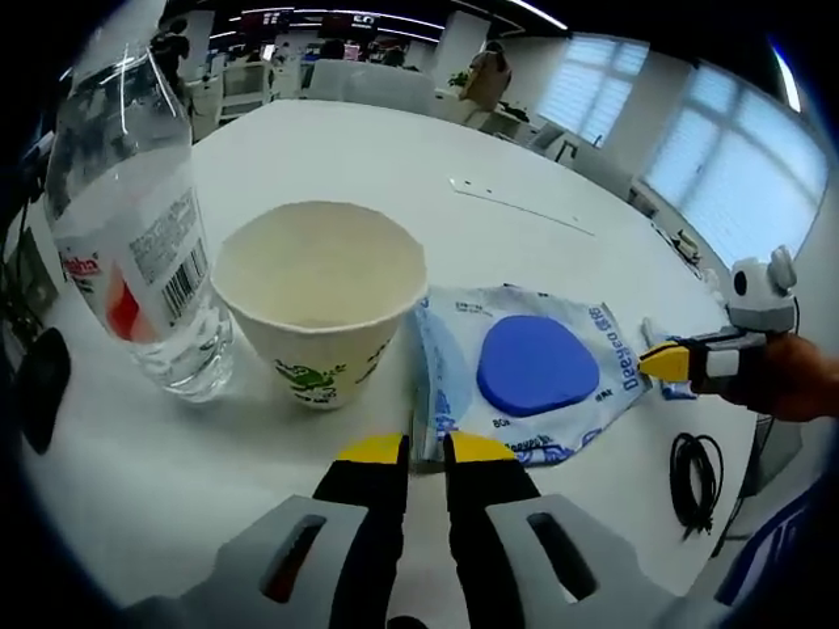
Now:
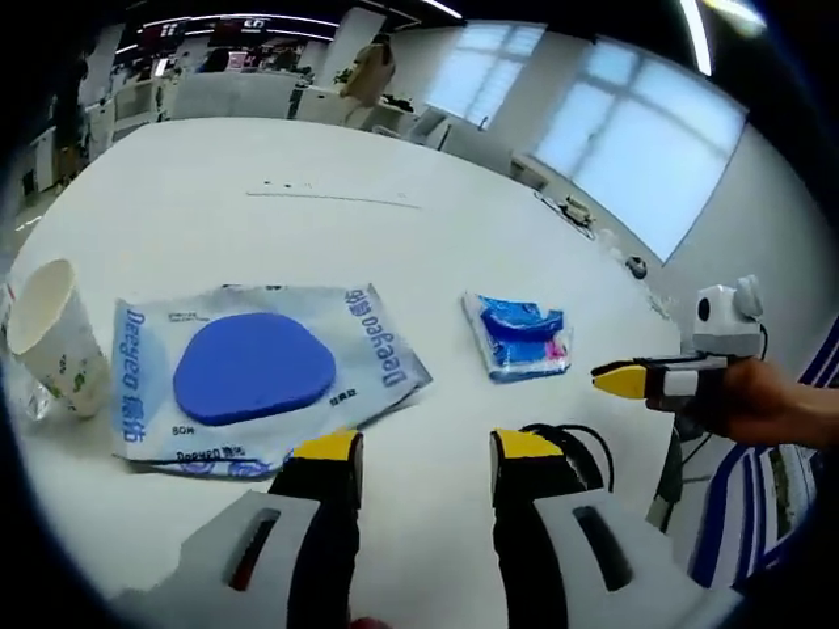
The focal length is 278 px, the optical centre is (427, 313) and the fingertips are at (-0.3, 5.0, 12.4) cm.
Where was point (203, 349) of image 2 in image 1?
[500, 345]
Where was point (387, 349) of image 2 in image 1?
[627, 360]
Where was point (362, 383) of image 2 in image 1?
[613, 385]
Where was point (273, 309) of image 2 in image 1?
[546, 315]
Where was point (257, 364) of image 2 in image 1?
[550, 363]
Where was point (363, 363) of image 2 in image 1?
[612, 370]
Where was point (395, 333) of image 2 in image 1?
[629, 348]
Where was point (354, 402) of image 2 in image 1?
[610, 400]
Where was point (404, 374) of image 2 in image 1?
[636, 381]
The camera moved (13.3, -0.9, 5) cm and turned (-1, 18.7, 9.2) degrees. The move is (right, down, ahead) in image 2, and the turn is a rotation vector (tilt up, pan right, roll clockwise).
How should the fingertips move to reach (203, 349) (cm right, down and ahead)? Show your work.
Match in image 1: (500, 345)
Lens distortion: too large to triangulate
Depth ~ 13.1 cm
Right of the camera ~ -14.0 cm
Down from the camera ~ 2.3 cm
From the fingertips = (right, down, depth) - fingertips = (-14.0, 2.3, 13.1) - (-0.3, 5.0, 12.4) = (-13.7, -2.7, 0.7) cm
If I closed now, would that point be between the fingertips? no
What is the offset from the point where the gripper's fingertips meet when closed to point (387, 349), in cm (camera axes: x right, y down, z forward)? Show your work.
Match in image 1: (627, 360)
Lens distortion: too large to triangulate
Depth ~ 19.0 cm
Right of the camera = (x - centre x) * depth / focal length = (387 - 427) * 19.0 / 278 = -2.7 cm
Down from the camera = (y - centre y) * depth / focal length = (349 - 313) * 19.0 / 278 = 2.5 cm
From the fingertips = (right, down, depth) - fingertips = (-2.7, 2.5, 19.0) - (-0.3, 5.0, 12.4) = (-2.4, -2.5, 6.6) cm
If I closed now, would that point be between the fingertips? no
